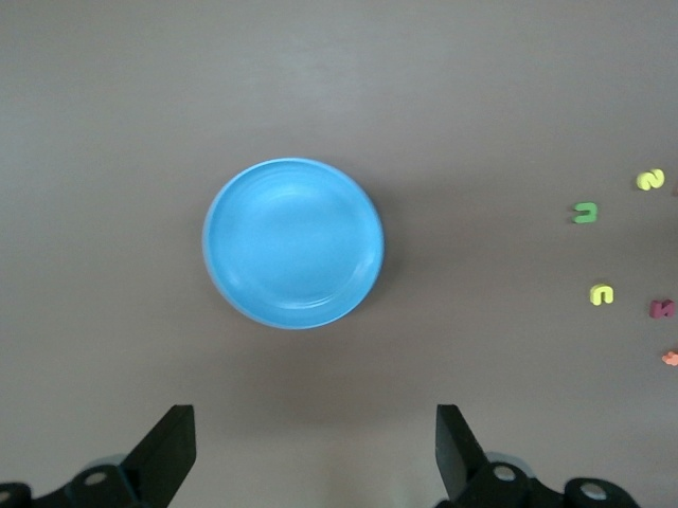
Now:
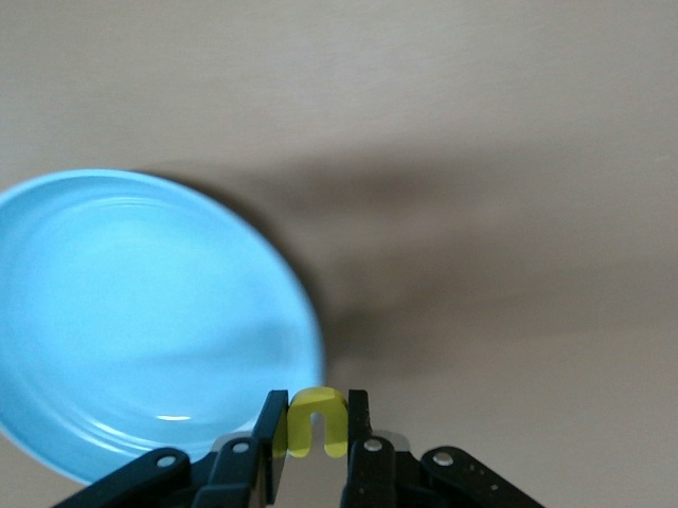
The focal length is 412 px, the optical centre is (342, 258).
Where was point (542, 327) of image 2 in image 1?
[484, 240]
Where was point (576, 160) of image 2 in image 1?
[497, 162]
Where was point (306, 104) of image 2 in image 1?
[382, 134]
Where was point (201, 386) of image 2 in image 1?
[319, 270]
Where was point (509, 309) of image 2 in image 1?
[468, 231]
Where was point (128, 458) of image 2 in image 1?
[277, 309]
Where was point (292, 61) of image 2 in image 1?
[377, 116]
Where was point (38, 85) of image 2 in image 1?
[262, 121]
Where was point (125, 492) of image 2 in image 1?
on the gripper
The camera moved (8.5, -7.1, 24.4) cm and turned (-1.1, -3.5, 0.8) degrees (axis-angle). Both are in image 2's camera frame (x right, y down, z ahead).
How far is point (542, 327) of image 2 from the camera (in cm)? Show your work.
In image 1: (484, 240)
Lens distortion: small
With the camera's turn undone = (484, 240) rotated by (1.1, 3.5, -0.8) degrees = (513, 229)
Shift in y = 229 − 327 = -98 px
Pixels from centre = 229 − 258 = -29 px
Depth = (focal length × move down − pixels from centre × move ahead) ÷ shift = (412 × (-7.1) − (-29) × 24.4) ÷ (-98) = (-2925.2 − (-707.6)) ÷ (-98) = -2217.6 ÷ (-98) = 22.6 cm
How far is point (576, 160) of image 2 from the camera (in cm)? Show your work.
In image 1: (497, 162)
Lens distortion: small
With the camera's turn undone = (497, 162) rotated by (1.1, 3.5, -0.8) degrees = (526, 149)
Shift in x = 526 − 576 = -50 px
Pixels from centre = 526 − 342 = 184 px
Depth = (focal length × move right − pixels from centre × move ahead) ÷ shift = (412 × 8.5 − 184 × 24.4) ÷ (-50) = (3502 − 4489.6) ÷ (-50) = -987.6 ÷ (-50) = 19.8 cm
